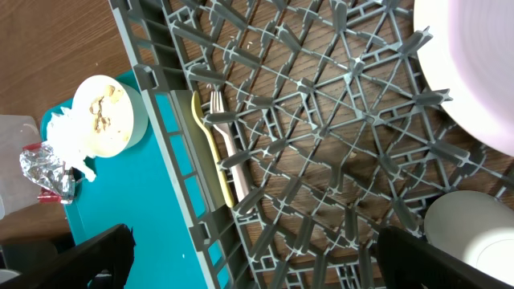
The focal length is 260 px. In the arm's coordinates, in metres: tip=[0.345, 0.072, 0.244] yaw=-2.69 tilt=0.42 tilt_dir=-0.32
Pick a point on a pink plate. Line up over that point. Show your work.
Pink plate: at (467, 56)
Going straight down, the gripper lands at: (315, 146)
Error right in the picture ≈ 0.141 m
Error up in the picture ≈ 0.097 m
Picture right, in the arm's axes = (cos(yaw), sin(yaw)) = (cos(-2.69), sin(-2.69)) = (-0.900, -0.436)
Picture up, in the arm's axes = (-sin(yaw), cos(yaw)) = (0.436, -0.900)
Move = error right × picture right + error up × picture up = 0.141 × (-0.900, -0.436) + 0.097 × (0.436, -0.900) = (-0.085, -0.149) m
Target = tip + move = (0.345, 0.072) + (-0.085, -0.149) = (0.260, -0.077) m
Distance to move = √((-0.085)² + (-0.149)²) = 0.172 m
Lined up before moving (within 0.02 m)? 0.172 ≥ 0.02, so no
